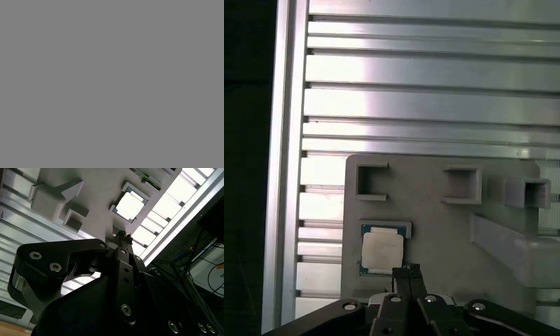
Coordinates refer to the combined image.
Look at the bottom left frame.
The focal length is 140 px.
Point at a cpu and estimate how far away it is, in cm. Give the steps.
Location: (130, 204)
Edges: (122, 217), (137, 194)
Apparent size = √((137 − 122)² + (217 − 194)²) = 27 px
Physical size ≈ 5.1 cm
Distance = focal length × physical size ÷ apparent size = 140 × 5.1 ÷ 27 = 26.4 cm
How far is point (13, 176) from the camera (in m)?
0.262
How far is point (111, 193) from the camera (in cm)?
26.8
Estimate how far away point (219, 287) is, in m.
1.371
